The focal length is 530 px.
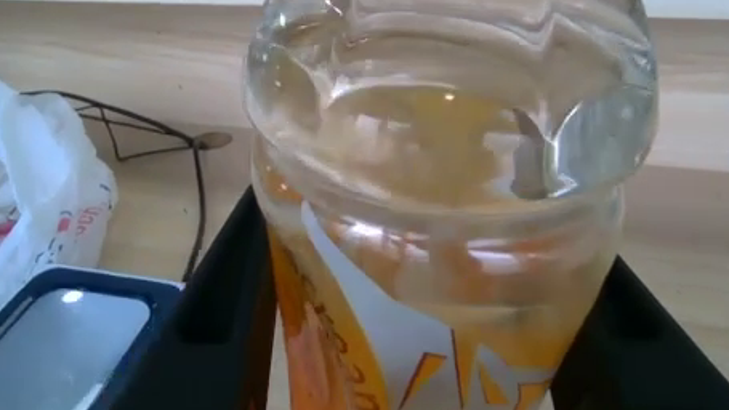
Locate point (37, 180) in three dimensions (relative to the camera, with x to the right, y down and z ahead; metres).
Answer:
(-0.241, -0.018, 0.385)

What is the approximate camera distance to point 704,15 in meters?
0.354

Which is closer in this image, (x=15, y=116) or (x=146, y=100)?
(x=15, y=116)

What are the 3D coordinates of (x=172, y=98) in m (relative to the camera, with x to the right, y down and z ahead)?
(-0.226, -0.125, 0.615)

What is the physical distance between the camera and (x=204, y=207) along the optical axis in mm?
466

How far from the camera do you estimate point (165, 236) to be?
17.15 inches

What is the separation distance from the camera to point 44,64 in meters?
0.640

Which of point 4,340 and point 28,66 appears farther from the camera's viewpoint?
point 28,66

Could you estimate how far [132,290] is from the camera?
0.892 ft

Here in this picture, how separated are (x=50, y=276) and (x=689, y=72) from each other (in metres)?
0.493

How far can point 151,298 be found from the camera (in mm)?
268

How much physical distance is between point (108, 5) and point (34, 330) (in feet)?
1.437

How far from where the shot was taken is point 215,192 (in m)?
0.490

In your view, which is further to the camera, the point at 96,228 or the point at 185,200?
the point at 185,200

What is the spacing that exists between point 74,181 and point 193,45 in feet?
0.767

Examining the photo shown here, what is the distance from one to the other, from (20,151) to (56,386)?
0.237 meters

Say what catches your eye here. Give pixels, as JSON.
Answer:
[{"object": "bottle", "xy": [449, 157]}]

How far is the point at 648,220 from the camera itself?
1.367 ft
